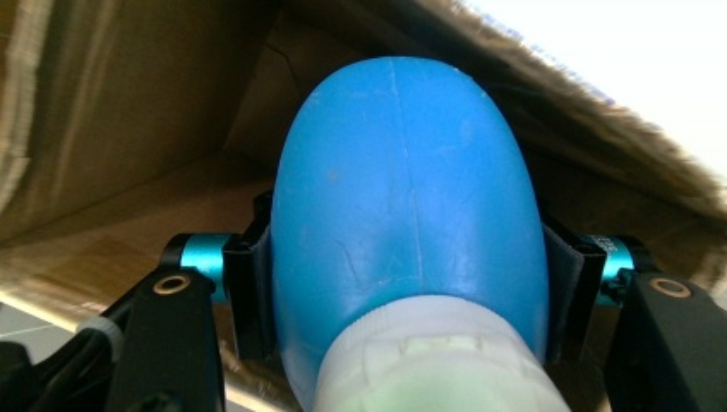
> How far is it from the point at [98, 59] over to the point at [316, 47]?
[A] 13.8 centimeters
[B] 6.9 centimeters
A
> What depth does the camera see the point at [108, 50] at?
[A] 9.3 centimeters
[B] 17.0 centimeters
A
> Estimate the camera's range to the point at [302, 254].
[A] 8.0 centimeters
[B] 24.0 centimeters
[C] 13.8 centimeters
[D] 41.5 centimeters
A
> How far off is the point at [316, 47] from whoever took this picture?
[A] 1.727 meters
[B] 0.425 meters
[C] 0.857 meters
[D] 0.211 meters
D
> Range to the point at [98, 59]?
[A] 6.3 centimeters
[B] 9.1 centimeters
B
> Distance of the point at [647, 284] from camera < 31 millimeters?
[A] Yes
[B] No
B
